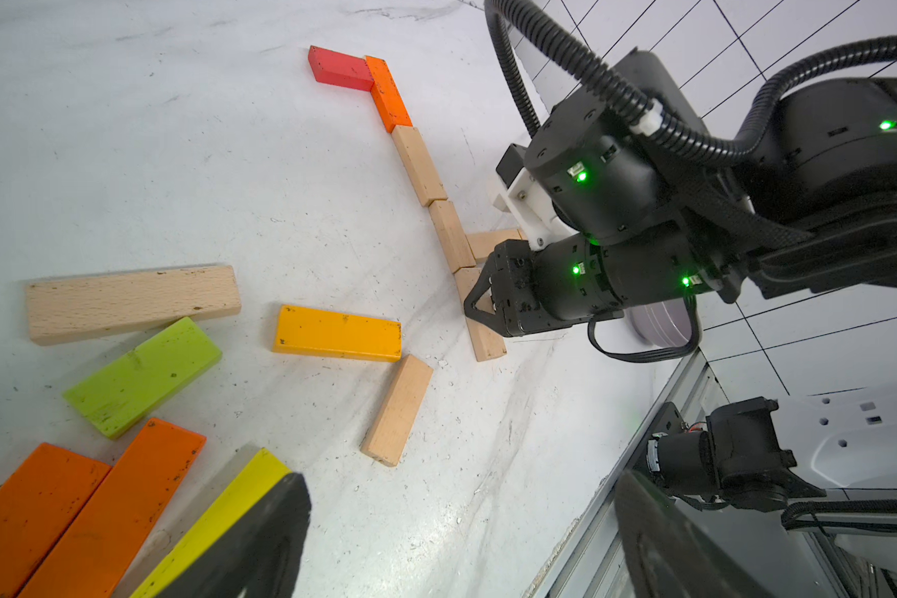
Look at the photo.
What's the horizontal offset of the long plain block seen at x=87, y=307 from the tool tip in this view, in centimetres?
19.4 centimetres to the left
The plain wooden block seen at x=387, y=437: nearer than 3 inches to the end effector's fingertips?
no
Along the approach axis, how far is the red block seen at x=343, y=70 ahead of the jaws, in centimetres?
~35.3 centimetres
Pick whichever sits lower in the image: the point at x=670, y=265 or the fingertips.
the fingertips
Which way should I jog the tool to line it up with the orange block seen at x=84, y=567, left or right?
left
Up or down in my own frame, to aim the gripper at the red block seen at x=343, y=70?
up
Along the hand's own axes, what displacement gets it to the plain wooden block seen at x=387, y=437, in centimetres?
4.7 centimetres to the left, 10.8 centimetres down and 11.3 centimetres forward
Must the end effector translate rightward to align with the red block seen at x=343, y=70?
no
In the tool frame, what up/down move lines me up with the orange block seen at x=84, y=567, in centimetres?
7.9 centimetres down
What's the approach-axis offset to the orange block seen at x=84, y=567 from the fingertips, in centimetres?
~2.1 centimetres
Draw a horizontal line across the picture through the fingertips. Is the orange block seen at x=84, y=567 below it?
yes
